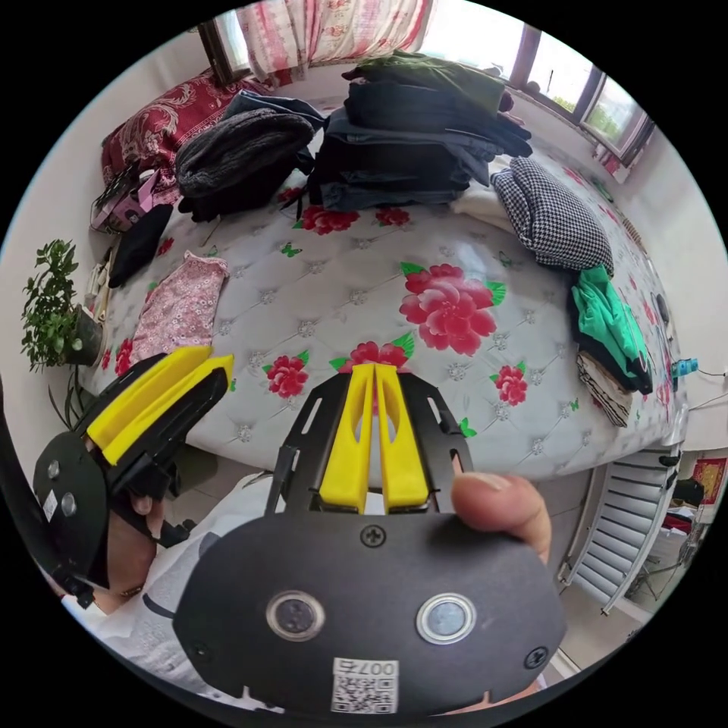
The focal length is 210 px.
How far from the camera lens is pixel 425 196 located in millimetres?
472

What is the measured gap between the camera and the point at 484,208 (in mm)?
438

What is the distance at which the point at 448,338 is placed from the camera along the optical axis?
0.432 metres

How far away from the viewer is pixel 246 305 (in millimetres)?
458

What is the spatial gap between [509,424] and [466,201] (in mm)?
592

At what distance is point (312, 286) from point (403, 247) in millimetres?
247

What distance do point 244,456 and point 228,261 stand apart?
0.524m

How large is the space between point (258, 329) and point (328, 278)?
199 millimetres

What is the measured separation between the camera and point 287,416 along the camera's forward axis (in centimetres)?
40.3

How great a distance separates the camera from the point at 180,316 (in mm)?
365

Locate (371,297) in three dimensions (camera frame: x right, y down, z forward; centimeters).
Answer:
(1.5, -16.1, 45.2)

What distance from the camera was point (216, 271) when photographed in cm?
42.1

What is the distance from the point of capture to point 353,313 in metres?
0.446

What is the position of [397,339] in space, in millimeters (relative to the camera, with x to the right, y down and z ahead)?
(67, -65, 433)

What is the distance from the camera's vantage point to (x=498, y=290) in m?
0.455

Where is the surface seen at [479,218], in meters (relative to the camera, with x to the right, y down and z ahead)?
(0.341, -0.456, 0.483)

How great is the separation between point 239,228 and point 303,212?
0.714 ft

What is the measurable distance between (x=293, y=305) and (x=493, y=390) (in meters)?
0.482
